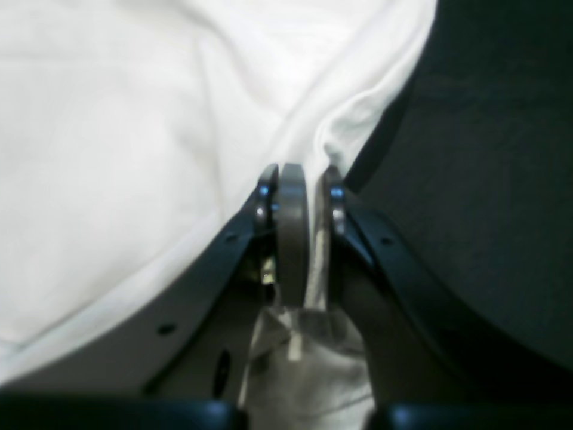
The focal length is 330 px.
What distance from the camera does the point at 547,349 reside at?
0.487 ft

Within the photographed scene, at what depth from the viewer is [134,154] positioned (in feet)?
0.613

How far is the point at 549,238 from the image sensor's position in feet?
0.513

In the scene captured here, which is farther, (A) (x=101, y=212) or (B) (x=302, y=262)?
(A) (x=101, y=212)

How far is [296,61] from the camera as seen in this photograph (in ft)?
0.597

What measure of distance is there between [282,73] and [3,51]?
0.170 meters

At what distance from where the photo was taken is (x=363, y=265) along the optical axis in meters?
0.078

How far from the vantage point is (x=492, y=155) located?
0.166 metres

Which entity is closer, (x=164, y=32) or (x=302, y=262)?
(x=302, y=262)

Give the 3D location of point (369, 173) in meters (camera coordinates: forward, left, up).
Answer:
(0.171, -0.044, 0.022)

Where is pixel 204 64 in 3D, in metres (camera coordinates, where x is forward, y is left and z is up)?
(0.190, 0.046, 0.086)

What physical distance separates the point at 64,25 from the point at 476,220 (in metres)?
0.261

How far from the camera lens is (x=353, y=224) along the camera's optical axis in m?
0.090

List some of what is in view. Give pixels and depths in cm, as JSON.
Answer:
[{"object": "T-shirt", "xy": [74, 150], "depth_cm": 19.1}]

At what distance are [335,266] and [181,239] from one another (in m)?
0.106

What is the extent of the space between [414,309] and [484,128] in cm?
15.0

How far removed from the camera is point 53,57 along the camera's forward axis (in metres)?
0.201
